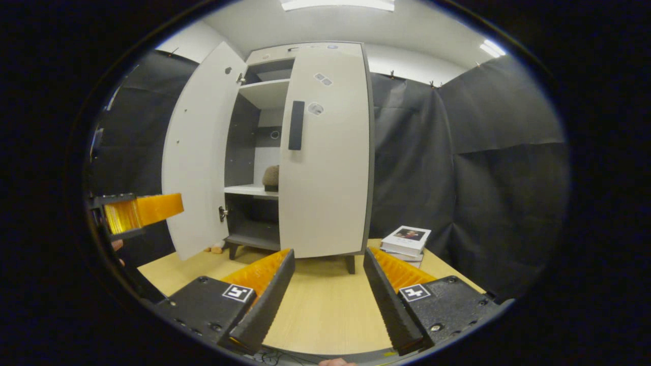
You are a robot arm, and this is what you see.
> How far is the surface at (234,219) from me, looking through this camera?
about 55.6 cm
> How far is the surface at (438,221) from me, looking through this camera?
about 96.2 cm
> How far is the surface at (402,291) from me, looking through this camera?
about 6.5 cm
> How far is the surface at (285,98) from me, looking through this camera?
about 60.5 cm
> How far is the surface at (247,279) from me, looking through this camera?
about 8.5 cm
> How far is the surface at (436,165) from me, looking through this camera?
about 94.9 cm
